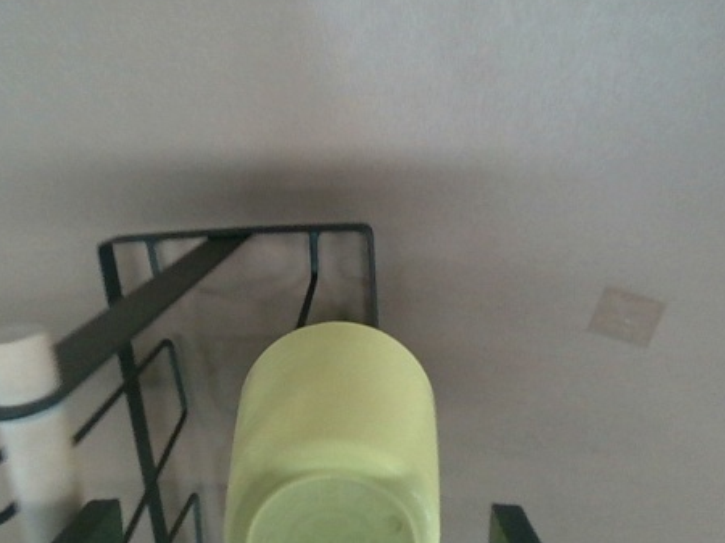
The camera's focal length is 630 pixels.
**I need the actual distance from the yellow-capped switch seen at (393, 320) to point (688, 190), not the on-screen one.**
I can't find the yellow-capped switch in this picture.

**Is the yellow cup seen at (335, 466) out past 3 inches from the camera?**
yes

